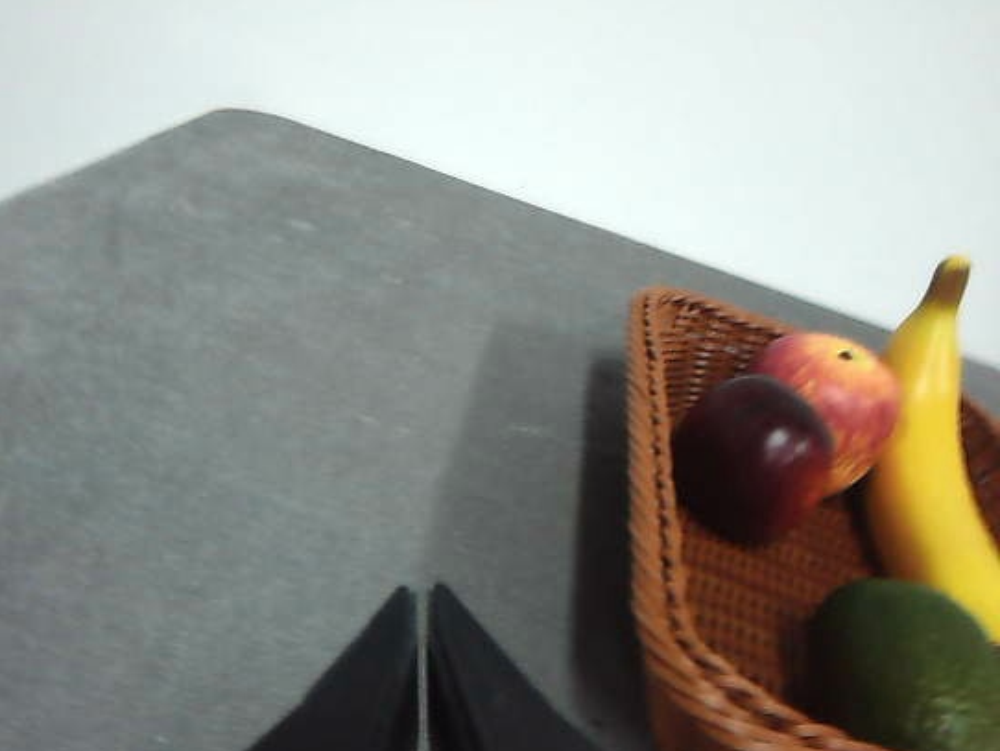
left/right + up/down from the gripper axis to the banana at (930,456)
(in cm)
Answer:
The sideways and vertical offset from the gripper's axis to the banana at (930,456) is 22.7 cm to the right and 8.2 cm down.
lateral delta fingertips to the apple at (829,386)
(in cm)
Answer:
Estimate: 17.8 cm to the right.
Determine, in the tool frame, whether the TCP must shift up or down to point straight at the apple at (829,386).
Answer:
In the tool frame, the vertical direction toward the apple at (829,386) is down.
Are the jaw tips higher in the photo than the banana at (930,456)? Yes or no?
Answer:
No.
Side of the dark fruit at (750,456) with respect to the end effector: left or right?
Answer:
Right, judging by the image.
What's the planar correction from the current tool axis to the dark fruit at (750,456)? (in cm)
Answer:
Aligning the claw with the dark fruit at (750,456) in the tool frame takes 12.9 cm to the right and 6.4 cm down.
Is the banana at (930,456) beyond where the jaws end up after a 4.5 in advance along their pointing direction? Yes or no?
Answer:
Yes.
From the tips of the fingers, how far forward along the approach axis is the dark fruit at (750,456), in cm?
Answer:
Approximately 20.1 cm.
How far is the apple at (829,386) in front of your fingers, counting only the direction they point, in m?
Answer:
Roughly 0.246 m.
